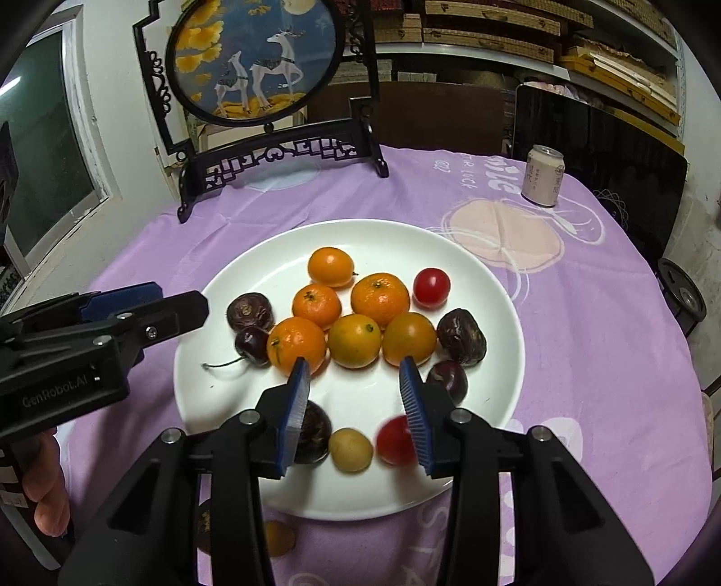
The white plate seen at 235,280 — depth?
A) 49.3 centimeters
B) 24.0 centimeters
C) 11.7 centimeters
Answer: B)
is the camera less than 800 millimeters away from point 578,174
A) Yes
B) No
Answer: B)
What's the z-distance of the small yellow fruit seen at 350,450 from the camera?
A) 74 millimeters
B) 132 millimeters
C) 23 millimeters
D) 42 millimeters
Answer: B)
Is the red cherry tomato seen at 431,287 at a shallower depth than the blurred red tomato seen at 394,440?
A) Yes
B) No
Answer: B)
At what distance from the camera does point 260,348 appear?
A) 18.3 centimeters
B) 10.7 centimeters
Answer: A)
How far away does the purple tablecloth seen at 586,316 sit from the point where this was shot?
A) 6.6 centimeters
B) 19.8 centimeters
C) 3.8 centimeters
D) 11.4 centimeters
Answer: B)
